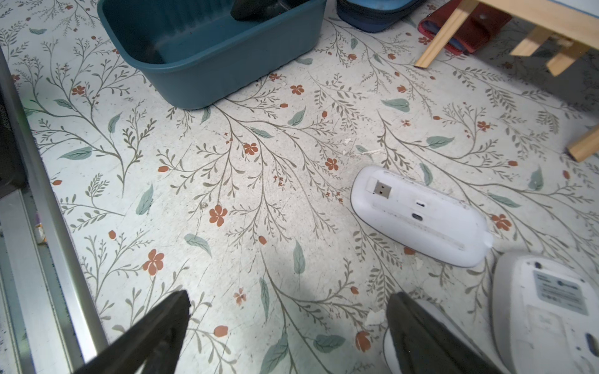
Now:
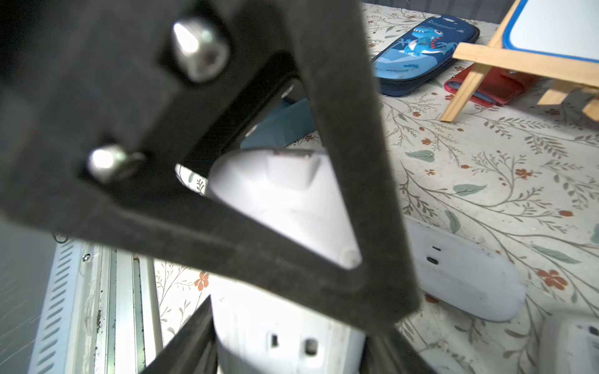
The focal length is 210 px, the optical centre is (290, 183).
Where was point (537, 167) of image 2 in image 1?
[494, 120]
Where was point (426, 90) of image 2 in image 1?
[401, 29]
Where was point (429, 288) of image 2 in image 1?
[410, 242]
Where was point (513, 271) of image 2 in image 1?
[482, 221]
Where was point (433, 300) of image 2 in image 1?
[410, 252]
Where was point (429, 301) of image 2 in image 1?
[407, 253]
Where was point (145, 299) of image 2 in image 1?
[70, 298]
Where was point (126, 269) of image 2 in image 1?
[29, 259]
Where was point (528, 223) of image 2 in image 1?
[485, 173]
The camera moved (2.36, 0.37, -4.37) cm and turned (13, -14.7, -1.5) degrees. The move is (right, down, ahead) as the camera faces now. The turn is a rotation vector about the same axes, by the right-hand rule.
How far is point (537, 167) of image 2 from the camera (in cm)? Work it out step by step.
Match in image 1: (494, 120)
Lens distortion: small
Corrected for the turn = (494, 120) rotated by (-13, 14.7, 1.5) degrees = (623, 164)
Disparity in x = 623 - 537 = 86 px
Pixels from centre = 623 - 290 = 333 px
Depth = (focal length * move right - pixels from centre * move ahead) / disparity = (210 * 2.36 - 333 * (-4.37)) / 86 = (495.6 - (-1455.21)) / 86 = 1950.81 / 86 = 22.7 cm
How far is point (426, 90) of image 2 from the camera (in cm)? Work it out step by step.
Match in image 1: (401, 29)
Lens distortion: small, but non-square pixels can throw off triangulation
Depth: about 33.3 cm
